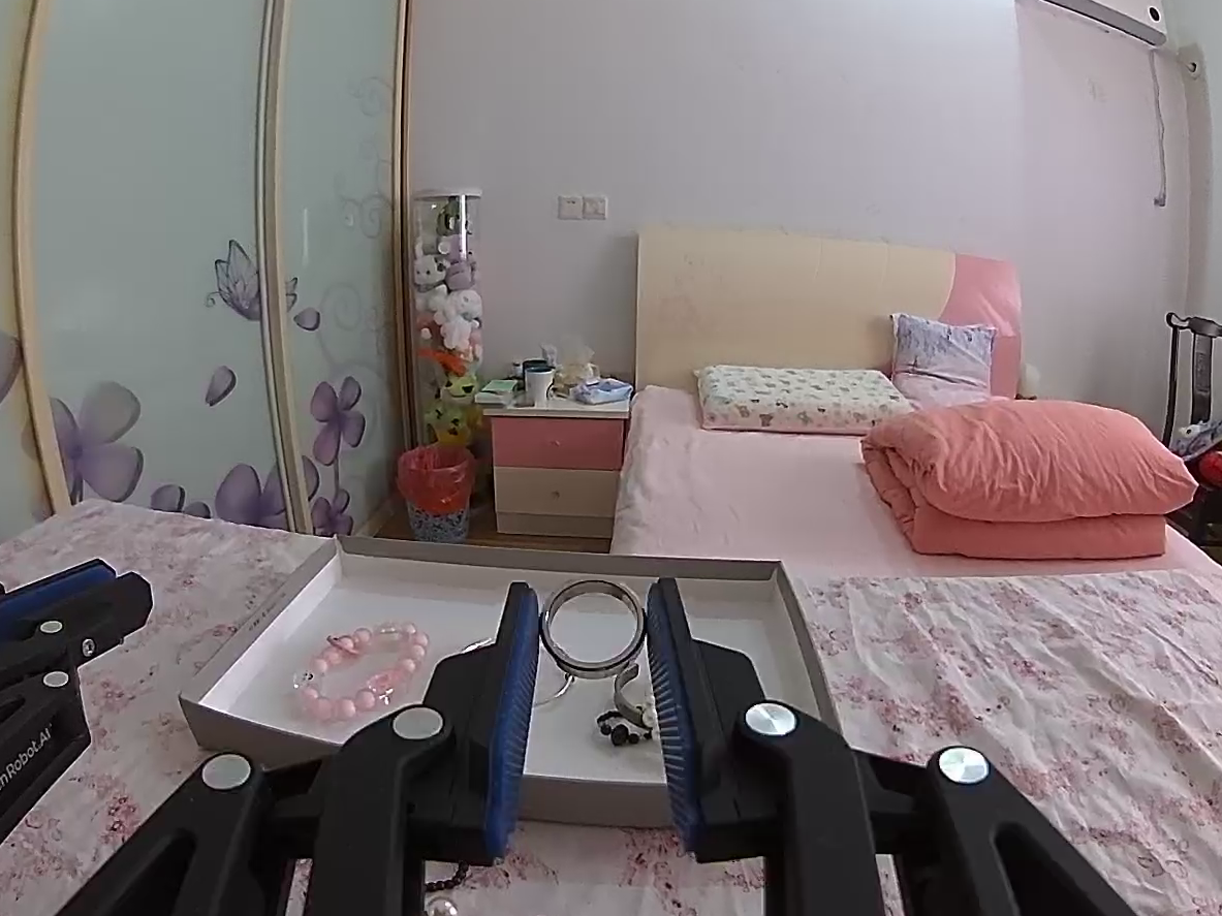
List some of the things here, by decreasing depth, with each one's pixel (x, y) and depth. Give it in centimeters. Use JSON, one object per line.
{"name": "plush toy", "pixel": [448, 423], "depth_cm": 219.3}
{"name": "plush toy", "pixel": [457, 330], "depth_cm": 212.9}
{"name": "plush toy", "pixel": [428, 273], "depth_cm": 207.6}
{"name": "red trash bin", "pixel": [436, 481], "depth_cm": 199.9}
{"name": "floral pillow", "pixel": [937, 364], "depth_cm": 195.2}
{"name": "floral pillow", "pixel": [840, 402], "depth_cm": 176.8}
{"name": "pink folded quilt", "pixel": [928, 529], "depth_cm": 109.4}
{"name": "pink folded quilt", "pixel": [994, 460], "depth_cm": 102.5}
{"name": "pink bead bracelet", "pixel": [409, 643], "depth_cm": 35.8}
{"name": "gray shallow box", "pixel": [243, 701], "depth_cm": 30.2}

